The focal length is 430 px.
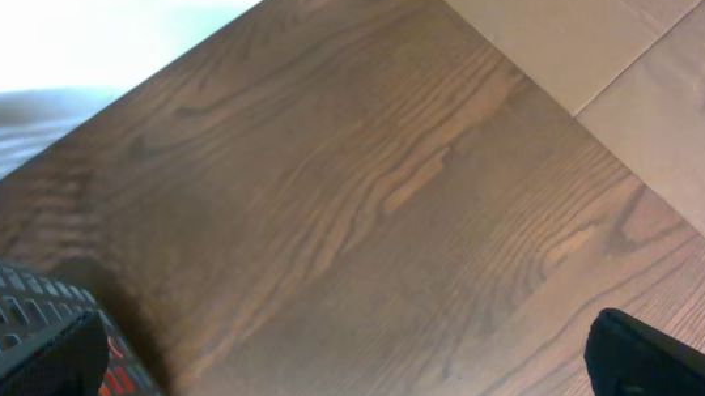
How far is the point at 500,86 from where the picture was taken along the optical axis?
56.3 centimetres

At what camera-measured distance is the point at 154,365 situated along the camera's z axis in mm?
477

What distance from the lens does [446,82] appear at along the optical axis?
1.854 feet

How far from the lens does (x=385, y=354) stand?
478 millimetres

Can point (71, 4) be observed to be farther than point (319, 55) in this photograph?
No

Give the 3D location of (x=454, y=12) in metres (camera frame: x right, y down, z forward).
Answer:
(0.144, -0.263, 0.594)

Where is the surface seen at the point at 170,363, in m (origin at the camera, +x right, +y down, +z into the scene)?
(-0.204, 0.187, 0.477)

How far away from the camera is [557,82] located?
53.3 cm

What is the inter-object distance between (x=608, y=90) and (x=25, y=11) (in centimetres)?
61.0

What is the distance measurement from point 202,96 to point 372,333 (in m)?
0.375

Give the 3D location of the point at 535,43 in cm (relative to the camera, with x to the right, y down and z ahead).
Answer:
(22.7, -19.1, 51.9)

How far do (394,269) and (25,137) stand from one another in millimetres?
476

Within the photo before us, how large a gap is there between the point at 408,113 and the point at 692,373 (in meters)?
0.506

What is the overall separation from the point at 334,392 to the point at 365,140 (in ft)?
0.987

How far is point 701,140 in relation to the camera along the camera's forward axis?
16.80 inches

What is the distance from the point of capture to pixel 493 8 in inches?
20.98

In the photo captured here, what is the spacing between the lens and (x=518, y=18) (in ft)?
1.684

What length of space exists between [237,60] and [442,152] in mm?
304

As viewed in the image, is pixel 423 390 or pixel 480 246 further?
pixel 480 246

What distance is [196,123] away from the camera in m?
0.553
